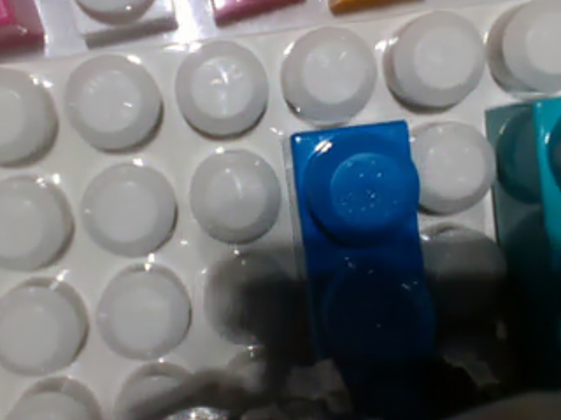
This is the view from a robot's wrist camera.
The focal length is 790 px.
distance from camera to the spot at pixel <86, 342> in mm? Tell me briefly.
Depth: 236mm.
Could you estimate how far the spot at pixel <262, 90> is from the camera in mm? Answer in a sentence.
The spot at pixel <262, 90> sits about 228mm away.
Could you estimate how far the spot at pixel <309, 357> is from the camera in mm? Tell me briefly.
Estimated at 243mm.
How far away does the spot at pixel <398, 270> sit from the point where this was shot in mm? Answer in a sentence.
It's about 196mm away.
